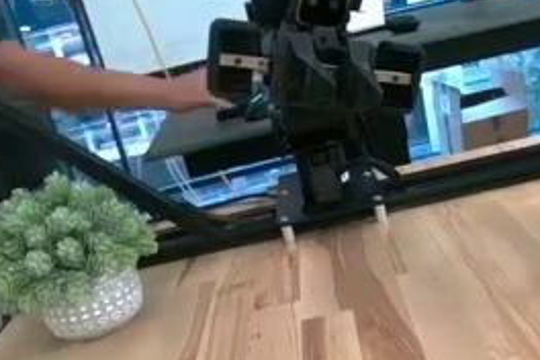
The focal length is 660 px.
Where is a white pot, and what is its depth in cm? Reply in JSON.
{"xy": [91, 309], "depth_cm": 58.0}
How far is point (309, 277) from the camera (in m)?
0.64
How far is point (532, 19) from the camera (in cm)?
107.5
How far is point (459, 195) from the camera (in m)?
0.76
